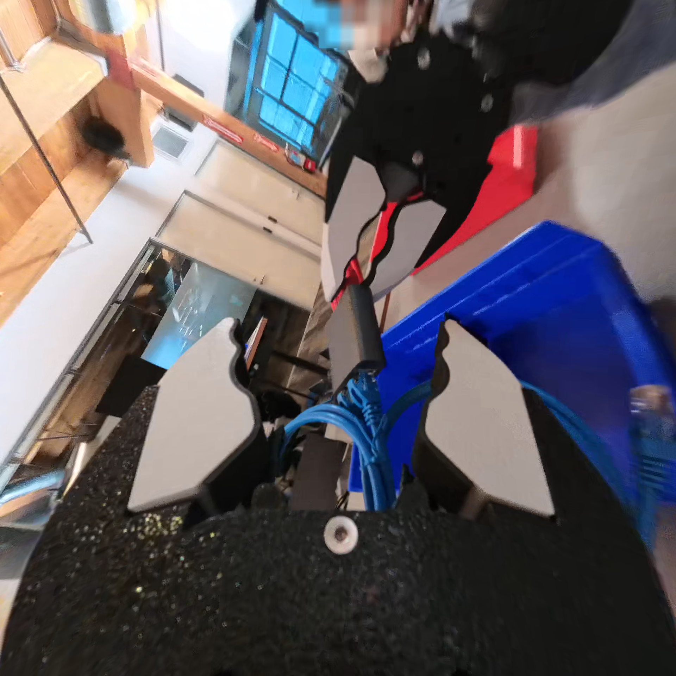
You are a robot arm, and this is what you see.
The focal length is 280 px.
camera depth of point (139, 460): 0.07 m.
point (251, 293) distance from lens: 4.28 m.
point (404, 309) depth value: 0.61 m.
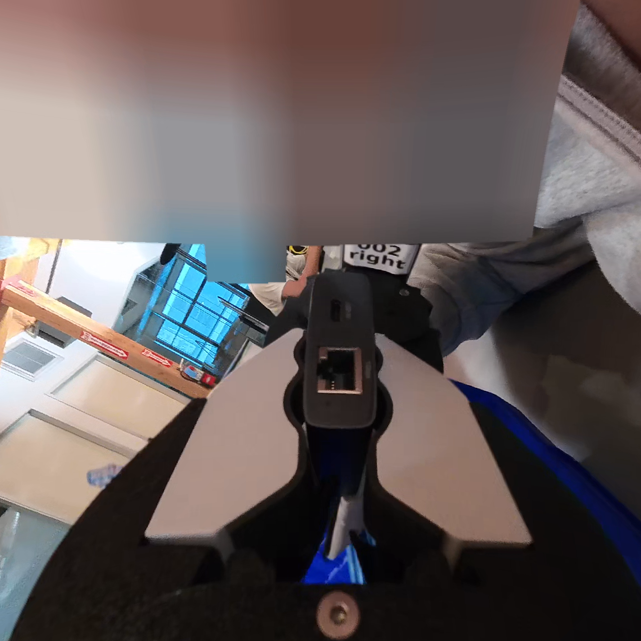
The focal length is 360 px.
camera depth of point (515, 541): 0.06 m.
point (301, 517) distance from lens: 0.07 m.
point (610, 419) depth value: 0.22 m.
